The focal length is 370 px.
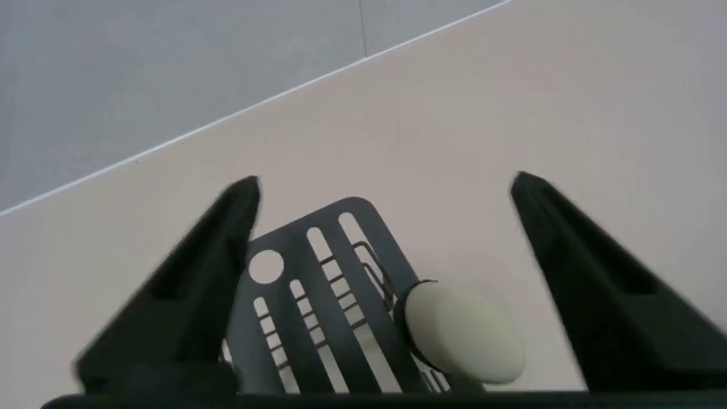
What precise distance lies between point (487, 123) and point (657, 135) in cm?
21.6

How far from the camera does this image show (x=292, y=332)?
170 mm

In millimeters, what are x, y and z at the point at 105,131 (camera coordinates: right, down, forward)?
(-354, -111, 510)

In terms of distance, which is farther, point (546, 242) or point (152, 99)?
point (152, 99)

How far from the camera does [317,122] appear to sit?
0.556 meters

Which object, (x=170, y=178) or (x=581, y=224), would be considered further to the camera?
(x=170, y=178)

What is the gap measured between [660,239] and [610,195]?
69 millimetres

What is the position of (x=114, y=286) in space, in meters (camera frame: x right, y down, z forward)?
(-0.287, 0.087, 0.429)

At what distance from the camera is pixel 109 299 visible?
0.419 meters

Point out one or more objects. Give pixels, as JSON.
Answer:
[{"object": "rounded handle", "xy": [461, 333]}]

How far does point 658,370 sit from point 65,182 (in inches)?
26.22

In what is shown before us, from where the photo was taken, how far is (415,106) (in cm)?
56.2

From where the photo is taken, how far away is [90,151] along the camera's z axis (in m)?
0.516

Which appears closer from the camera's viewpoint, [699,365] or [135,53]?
[699,365]

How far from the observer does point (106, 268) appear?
1.462 feet

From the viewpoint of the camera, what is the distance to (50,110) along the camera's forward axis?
45.9 centimetres

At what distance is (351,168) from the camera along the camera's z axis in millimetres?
502

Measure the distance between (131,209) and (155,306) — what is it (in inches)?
19.63
